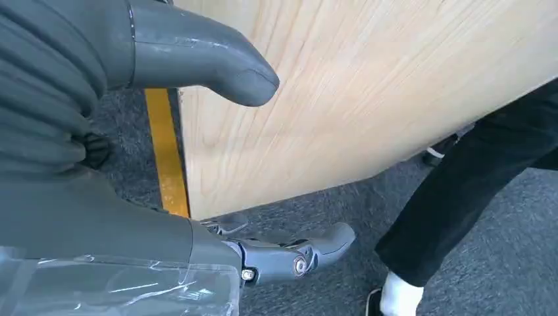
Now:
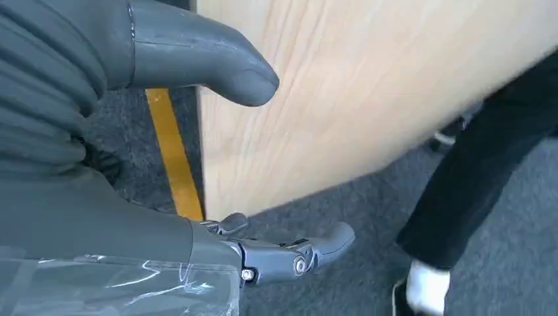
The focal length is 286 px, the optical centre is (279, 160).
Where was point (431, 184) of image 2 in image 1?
[415, 198]
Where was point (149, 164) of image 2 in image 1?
[138, 150]
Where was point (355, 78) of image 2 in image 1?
[343, 92]
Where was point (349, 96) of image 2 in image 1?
[337, 108]
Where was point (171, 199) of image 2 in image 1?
[158, 188]
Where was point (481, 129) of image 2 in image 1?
[469, 150]
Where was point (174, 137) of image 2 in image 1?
[167, 125]
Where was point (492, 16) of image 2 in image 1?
[484, 45]
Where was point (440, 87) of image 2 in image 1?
[431, 106]
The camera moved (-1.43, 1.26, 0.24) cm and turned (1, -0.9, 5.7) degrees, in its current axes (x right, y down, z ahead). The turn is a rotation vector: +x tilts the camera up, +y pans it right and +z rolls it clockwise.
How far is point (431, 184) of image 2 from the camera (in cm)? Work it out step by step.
In image 1: (415, 198)
Lens distortion: small
Without the rotation = (415, 198) rotated by (-1, 0.9, -5.7) degrees = (424, 189)
Parallax in x = 424 - 431 = -7 px, too small to triangulate
Depth ≈ 63.6 cm
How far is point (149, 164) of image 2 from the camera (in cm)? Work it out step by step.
In image 1: (138, 150)
Lens distortion: small
Without the rotation = (138, 150) rotated by (-1, 0.9, -5.7) degrees = (143, 169)
Parallax in x = 143 - 149 = -6 px, too small to triangulate
Depth ≈ 72.1 cm
